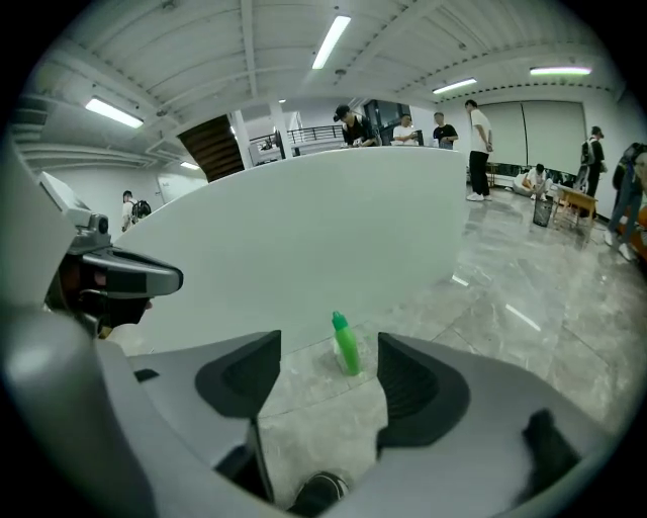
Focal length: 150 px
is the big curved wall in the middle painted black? No, it's white.
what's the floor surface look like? It's shiny grey tile with a marble-like veined pattern.
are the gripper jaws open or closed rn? The gripper jaws are open, with a gap between them.
distance camera the bottle at (348, 345)
Use millimetres. about 323 mm
Is the spot at pixel (206, 227) more remote from the camera than the spot at pixel (200, 339)? no
